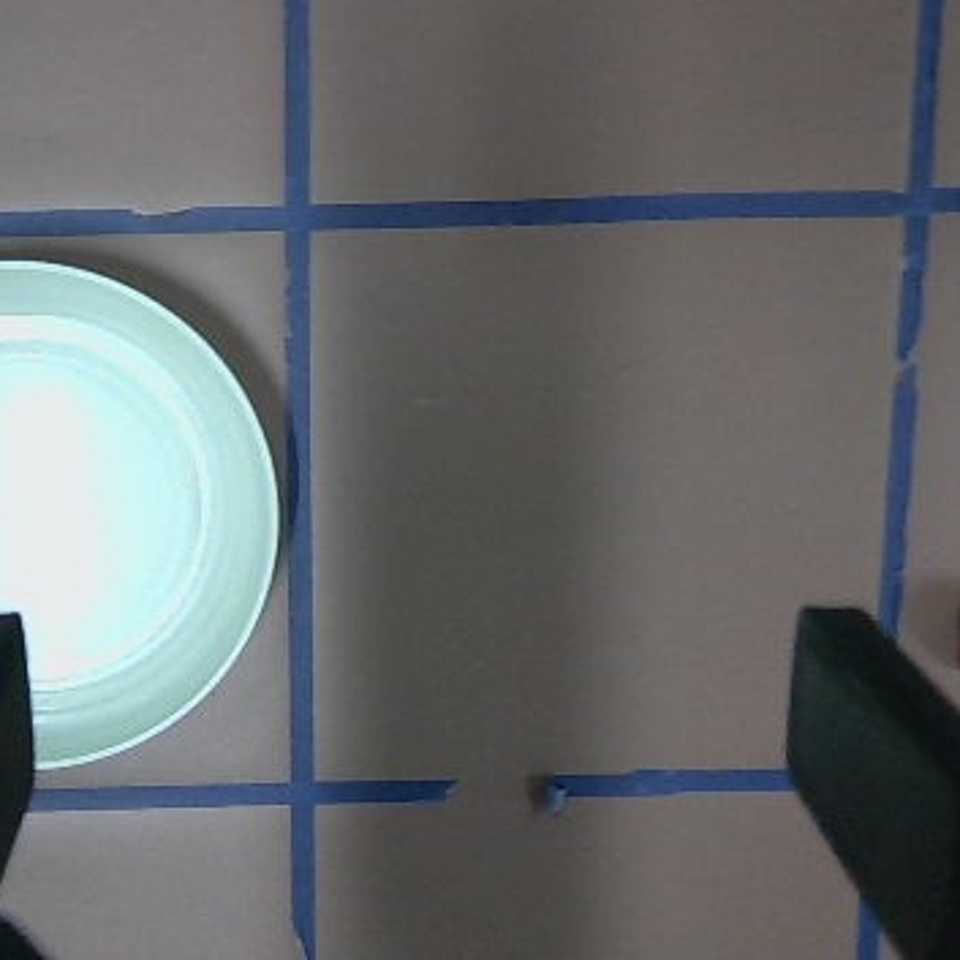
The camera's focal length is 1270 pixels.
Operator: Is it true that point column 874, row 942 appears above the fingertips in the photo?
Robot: No.
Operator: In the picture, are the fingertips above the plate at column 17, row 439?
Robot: No.
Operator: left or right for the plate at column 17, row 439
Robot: Left, no doubt.
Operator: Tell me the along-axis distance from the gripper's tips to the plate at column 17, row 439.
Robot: Approximately 330 millimetres.
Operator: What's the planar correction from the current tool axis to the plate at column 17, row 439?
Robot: Move 136 millimetres to the left and 68 millimetres down.
